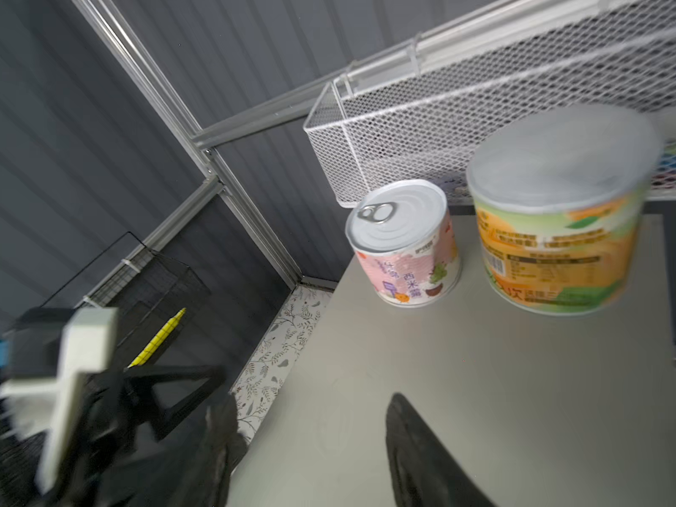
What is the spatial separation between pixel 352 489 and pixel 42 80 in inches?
27.86

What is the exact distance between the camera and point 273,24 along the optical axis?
378 millimetres

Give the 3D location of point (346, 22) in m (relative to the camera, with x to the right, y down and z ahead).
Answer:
(0.009, -0.260, 0.337)

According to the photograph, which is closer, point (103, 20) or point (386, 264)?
point (386, 264)

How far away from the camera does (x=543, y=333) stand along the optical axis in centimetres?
18.2

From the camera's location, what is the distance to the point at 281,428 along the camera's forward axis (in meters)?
0.210

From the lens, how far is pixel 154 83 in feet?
1.810

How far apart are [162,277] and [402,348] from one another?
58.4cm

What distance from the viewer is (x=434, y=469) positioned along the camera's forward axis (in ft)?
0.216

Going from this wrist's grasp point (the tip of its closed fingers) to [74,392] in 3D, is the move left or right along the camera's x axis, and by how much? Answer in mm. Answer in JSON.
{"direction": "left", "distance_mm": 142}

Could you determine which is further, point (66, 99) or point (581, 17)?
point (66, 99)

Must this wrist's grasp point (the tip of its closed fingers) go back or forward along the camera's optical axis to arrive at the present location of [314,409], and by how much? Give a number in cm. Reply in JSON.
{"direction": "forward", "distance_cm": 11.5}

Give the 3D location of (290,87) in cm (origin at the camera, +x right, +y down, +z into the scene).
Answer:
(-7.7, -24.6, 43.8)

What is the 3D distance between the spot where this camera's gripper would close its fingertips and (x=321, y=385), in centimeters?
13.3

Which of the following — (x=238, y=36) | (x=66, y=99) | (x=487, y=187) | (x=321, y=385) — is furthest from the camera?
(x=66, y=99)

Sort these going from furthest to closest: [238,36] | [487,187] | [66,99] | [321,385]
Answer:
1. [66,99]
2. [238,36]
3. [321,385]
4. [487,187]

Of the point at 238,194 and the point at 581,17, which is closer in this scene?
the point at 581,17

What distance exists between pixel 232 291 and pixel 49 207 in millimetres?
413

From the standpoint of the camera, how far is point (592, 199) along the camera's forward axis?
131mm

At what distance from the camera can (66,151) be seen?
1.532 ft

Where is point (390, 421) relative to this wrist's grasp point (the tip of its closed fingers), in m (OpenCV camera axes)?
(0.026, 0.002, -0.001)

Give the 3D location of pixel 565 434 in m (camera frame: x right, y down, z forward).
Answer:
(0.109, 0.081, 0.150)

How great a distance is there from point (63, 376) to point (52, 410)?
2.3 cm

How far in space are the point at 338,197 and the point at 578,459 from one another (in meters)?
0.303

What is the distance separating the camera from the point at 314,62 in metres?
0.390

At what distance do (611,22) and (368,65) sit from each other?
204 millimetres

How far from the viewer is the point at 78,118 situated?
1.564 ft
